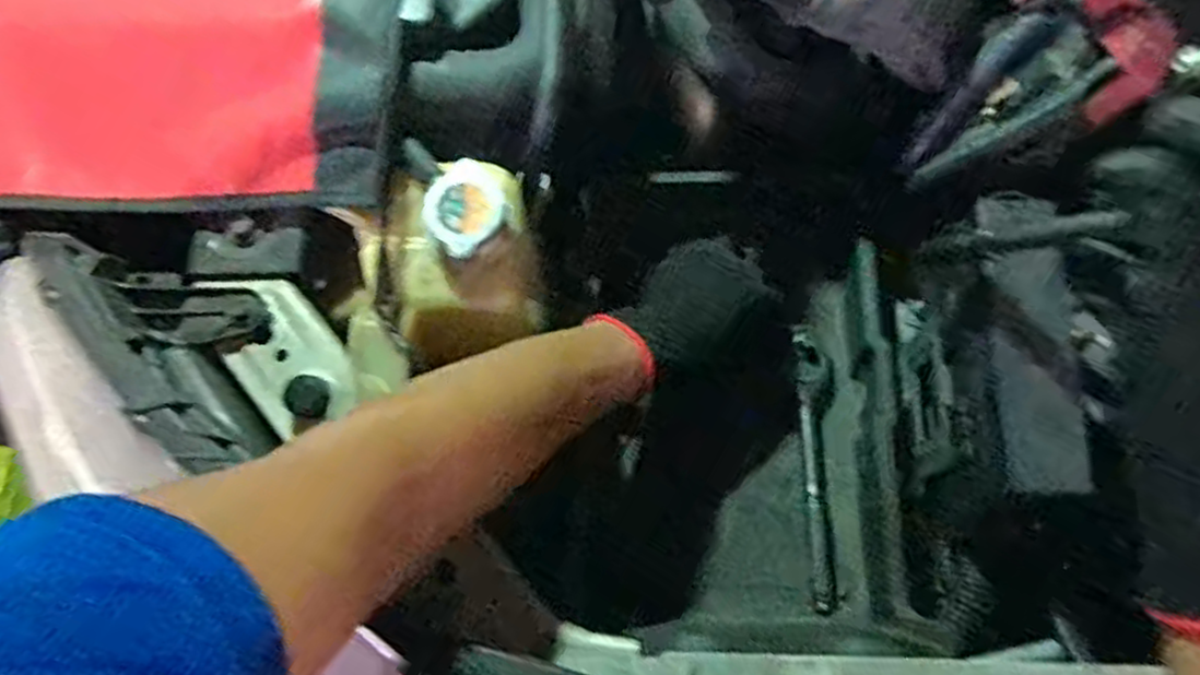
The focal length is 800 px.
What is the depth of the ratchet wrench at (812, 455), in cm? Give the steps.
Edge pixels: (807, 331), (828, 615)
Physical size across the line of sight ≈ 19.7 cm
Size in the image = √((828 - 807)² + (615 - 331)²) = 285 px
Depth = focal length × physical size / size in the image = 800 × 19.7 / 285 = 55.3 cm
